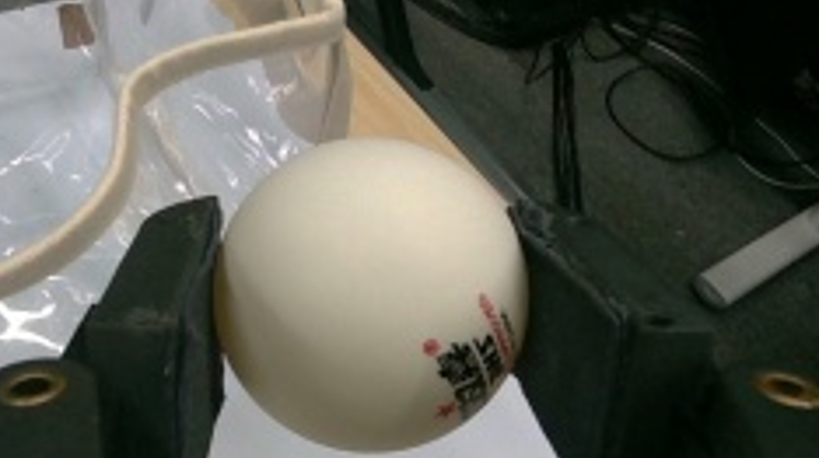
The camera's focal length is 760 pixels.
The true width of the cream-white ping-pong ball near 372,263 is 35 millimetres.
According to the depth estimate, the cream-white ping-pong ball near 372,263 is 80 millimetres from the camera.
